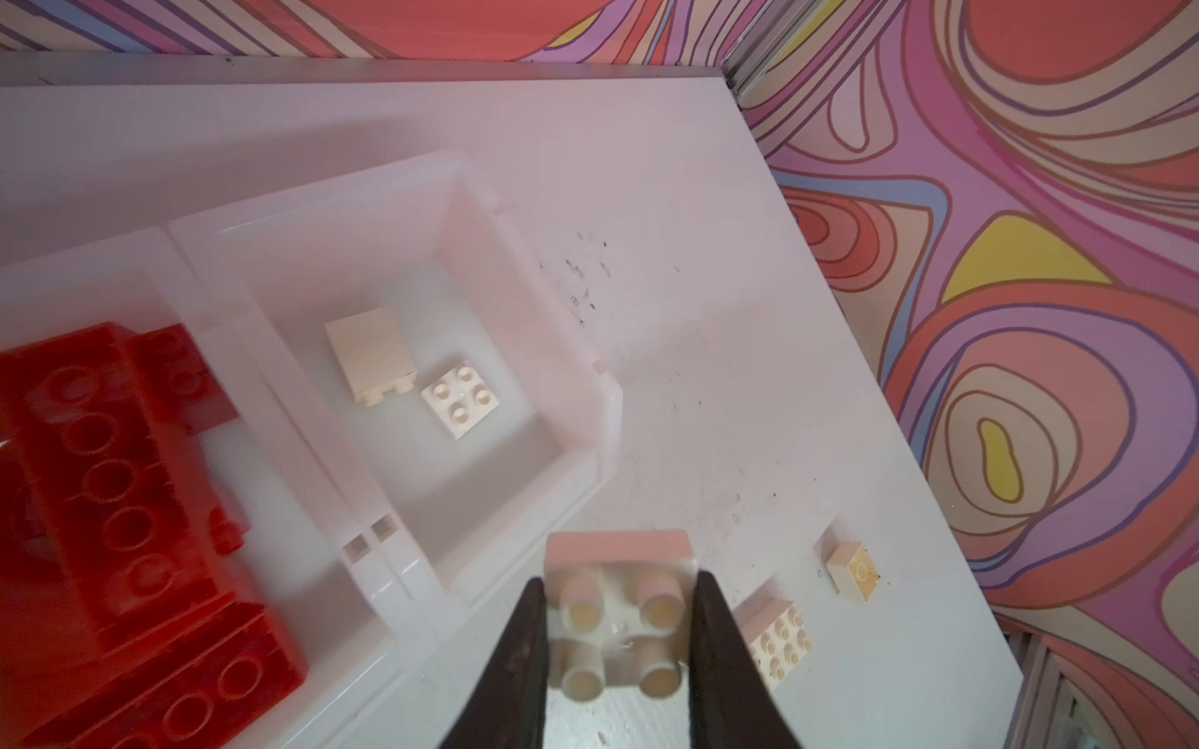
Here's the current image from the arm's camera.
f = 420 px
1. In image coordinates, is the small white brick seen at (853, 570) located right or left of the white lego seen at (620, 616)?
Right.
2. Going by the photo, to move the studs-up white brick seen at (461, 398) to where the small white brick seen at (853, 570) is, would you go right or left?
Right.
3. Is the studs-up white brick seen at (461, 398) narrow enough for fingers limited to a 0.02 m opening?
No.
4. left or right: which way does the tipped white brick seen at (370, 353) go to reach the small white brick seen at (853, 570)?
Right.
